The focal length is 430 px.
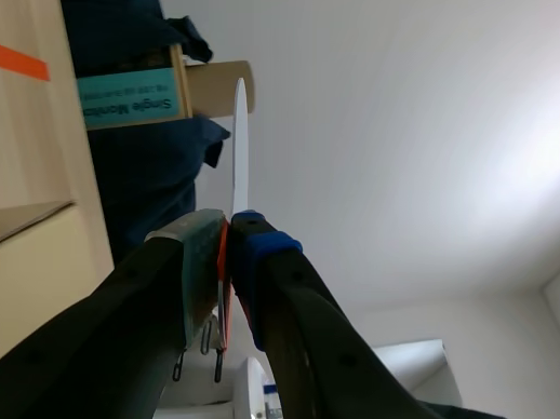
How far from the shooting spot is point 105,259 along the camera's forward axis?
49.7cm

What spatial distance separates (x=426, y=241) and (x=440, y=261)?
272 millimetres

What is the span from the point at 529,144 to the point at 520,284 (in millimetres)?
1395

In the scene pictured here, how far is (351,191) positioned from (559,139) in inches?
29.36

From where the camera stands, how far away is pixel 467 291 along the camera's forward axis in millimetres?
2584

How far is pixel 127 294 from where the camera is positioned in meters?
0.077

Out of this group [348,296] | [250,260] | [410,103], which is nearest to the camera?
[250,260]

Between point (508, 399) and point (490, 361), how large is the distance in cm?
21.8

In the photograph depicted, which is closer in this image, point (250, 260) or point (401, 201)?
point (250, 260)

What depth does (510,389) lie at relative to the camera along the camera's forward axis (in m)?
2.457

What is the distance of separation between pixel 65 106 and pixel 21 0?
0.105 metres

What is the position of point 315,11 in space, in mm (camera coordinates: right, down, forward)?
(84, -478, 1024)

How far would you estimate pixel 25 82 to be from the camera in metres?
0.378

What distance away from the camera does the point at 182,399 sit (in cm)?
251.9

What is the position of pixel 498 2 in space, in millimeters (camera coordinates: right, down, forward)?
(549, -520, 1072)

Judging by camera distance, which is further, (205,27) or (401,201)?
(401,201)

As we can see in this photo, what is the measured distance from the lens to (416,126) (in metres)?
1.379

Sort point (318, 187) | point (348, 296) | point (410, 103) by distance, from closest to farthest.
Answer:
point (410, 103) → point (318, 187) → point (348, 296)

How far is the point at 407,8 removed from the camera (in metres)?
1.047

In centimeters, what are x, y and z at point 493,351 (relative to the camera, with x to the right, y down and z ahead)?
(128.9, 86.0, 255.7)

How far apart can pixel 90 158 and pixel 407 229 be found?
161.8cm

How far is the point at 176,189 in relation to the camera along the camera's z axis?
614mm

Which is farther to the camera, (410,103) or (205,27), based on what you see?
(410,103)
